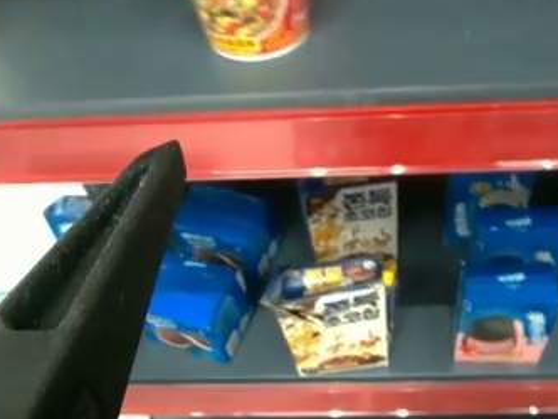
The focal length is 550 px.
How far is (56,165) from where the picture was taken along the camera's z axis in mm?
363

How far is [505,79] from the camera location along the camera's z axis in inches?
11.84

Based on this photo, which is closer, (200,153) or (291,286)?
(200,153)

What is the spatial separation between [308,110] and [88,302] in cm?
24.4

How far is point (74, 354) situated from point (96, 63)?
1.059 feet

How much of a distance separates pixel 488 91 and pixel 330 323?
350 mm

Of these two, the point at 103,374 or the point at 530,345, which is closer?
the point at 103,374

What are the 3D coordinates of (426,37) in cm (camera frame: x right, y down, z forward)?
(9.4, -10.9, 33.7)

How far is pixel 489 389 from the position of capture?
0.636m

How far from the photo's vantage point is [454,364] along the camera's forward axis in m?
0.643

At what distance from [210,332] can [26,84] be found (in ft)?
1.196

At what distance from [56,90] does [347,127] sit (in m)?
0.182

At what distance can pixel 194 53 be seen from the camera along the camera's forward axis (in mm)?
361

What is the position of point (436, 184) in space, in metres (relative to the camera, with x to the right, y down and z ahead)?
(0.237, -0.038, 0.802)

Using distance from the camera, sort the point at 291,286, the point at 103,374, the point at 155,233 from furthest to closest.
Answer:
the point at 291,286, the point at 155,233, the point at 103,374

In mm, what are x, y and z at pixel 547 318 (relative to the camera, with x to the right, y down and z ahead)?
(277, 114, 539)

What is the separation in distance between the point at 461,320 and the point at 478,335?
3.5cm

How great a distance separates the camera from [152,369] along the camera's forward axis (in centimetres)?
70.4

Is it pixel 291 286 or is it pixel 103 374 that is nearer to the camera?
pixel 103 374

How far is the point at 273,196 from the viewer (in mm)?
803

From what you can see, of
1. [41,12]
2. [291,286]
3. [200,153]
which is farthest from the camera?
[291,286]

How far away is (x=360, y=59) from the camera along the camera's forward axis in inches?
13.03

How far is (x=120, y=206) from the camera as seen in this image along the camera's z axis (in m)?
0.107
